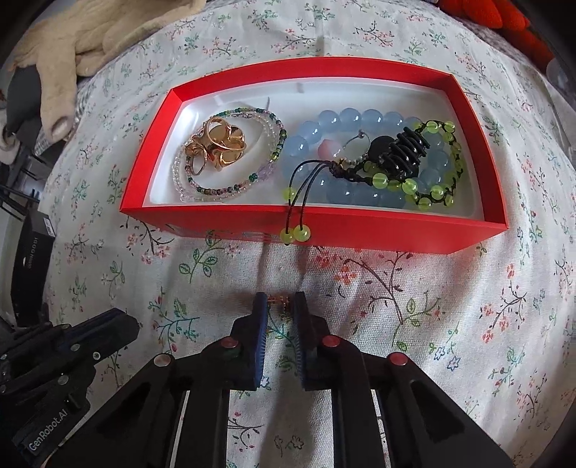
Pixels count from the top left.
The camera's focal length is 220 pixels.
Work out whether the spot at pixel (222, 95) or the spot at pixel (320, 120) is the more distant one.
the spot at pixel (222, 95)
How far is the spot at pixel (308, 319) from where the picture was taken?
9.4 centimetres
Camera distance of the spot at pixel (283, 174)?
9.4 centimetres
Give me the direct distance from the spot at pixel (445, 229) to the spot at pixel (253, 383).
8.6 centimetres
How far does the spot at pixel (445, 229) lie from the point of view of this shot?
6.4 centimetres
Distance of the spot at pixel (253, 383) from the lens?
6.2 centimetres
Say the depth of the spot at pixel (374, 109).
8.8 centimetres
